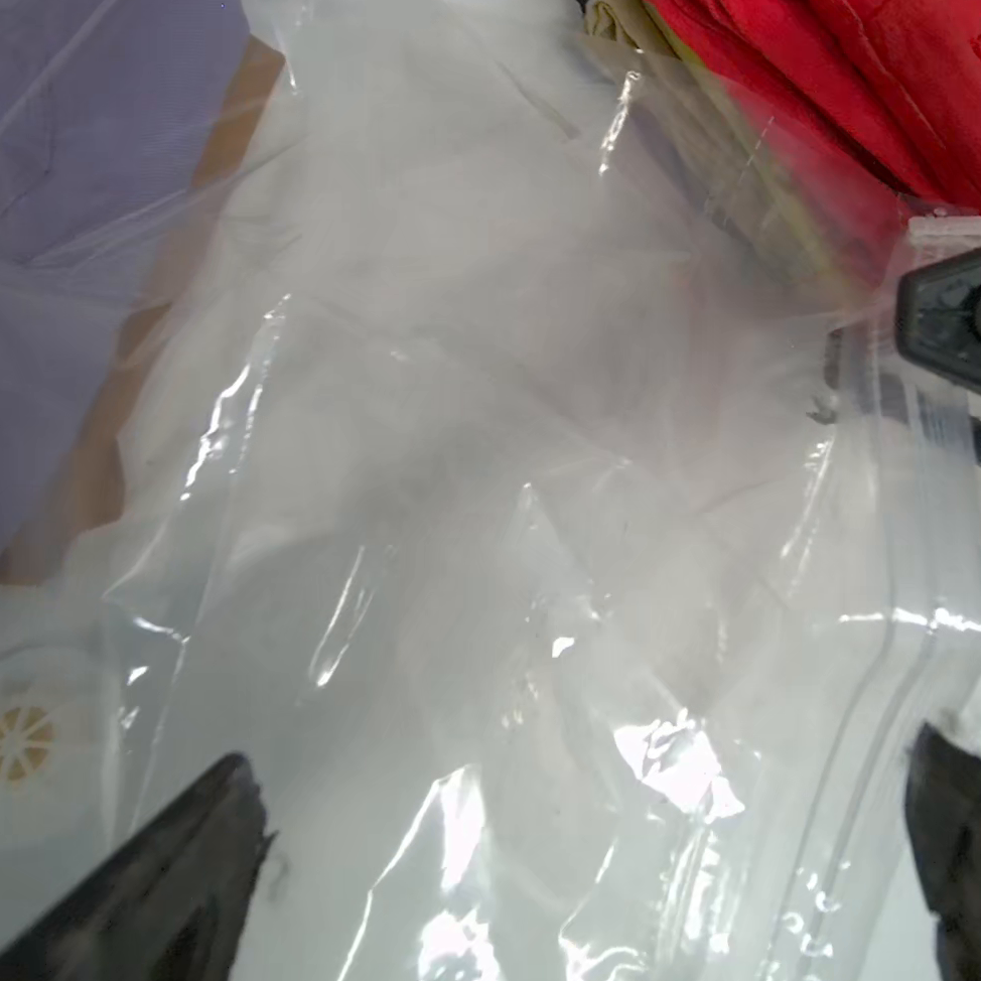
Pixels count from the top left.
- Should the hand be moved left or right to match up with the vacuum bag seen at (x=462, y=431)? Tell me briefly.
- To reach the vacuum bag seen at (x=462, y=431), the hand has to go left.
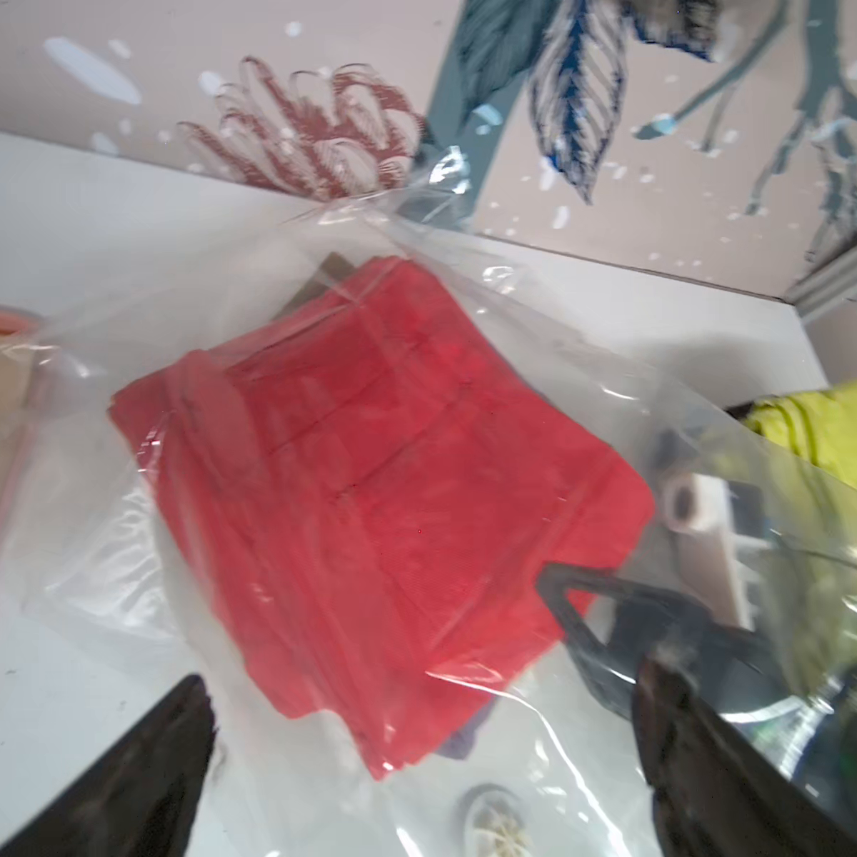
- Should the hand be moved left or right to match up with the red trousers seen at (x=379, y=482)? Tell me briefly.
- To reach the red trousers seen at (x=379, y=482), the hand has to go left.
